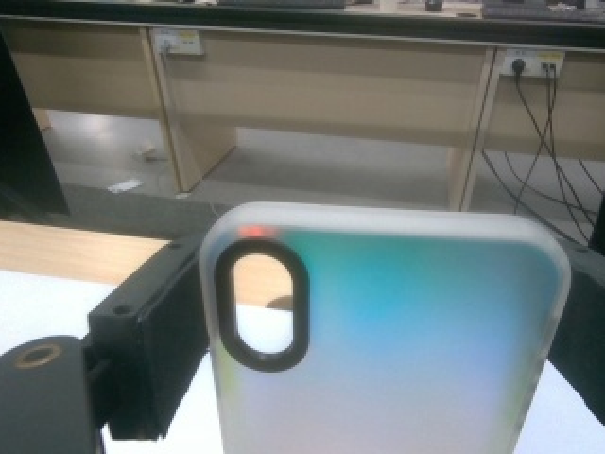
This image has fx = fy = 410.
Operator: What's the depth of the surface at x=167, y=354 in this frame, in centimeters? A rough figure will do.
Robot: around 8 cm
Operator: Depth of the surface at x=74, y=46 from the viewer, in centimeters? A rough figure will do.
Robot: around 158 cm
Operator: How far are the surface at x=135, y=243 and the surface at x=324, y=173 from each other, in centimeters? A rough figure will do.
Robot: around 159 cm
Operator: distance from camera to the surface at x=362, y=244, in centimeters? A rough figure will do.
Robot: around 7 cm
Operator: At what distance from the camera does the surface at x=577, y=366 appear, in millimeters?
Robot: around 83 mm
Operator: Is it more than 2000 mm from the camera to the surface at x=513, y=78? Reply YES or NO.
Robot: NO
